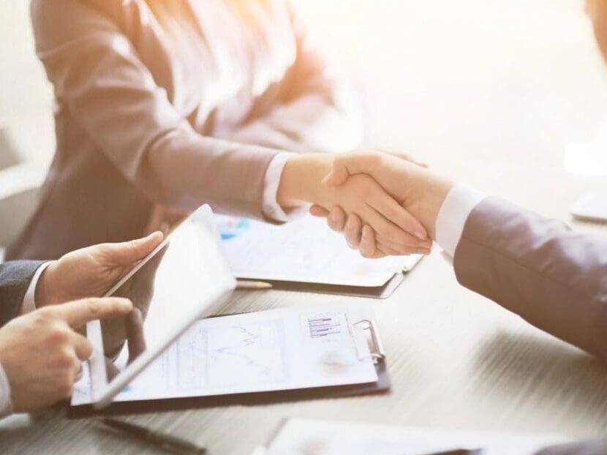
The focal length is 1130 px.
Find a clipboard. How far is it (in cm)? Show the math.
Pixel: (259, 396)
Endpoints: (69, 418), (385, 367)
Apparent size = √((385 − 69)² + (418 − 367)²) = 320 px
Physical size ≈ 31.2 cm
Distance from the camera = focal length × physical size / apparent size = 1130 × 31.2 / 320 = 110.2 cm
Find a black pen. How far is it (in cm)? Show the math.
Pixel: (157, 439)
Endpoints: (100, 419), (204, 454)
Apparent size = √((204 − 100)² + (454 − 419)²) = 110 px
Physical size ≈ 10.2 cm
Distance from the camera = focal length × physical size / apparent size = 1130 × 10.2 / 110 = 104.8 cm
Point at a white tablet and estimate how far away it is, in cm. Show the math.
Pixel: (159, 305)
Endpoints: (77, 403), (217, 230)
Apparent size = √((217 − 77)² + (403 − 230)²) = 223 px
Physical size ≈ 21.8 cm
Distance from the camera = focal length × physical size / apparent size = 1130 × 21.8 / 223 = 110.5 cm
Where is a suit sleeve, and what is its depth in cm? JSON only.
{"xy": [553, 275], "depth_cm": 116.0}
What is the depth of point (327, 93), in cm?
187.5
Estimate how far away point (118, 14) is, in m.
1.57
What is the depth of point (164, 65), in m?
1.63
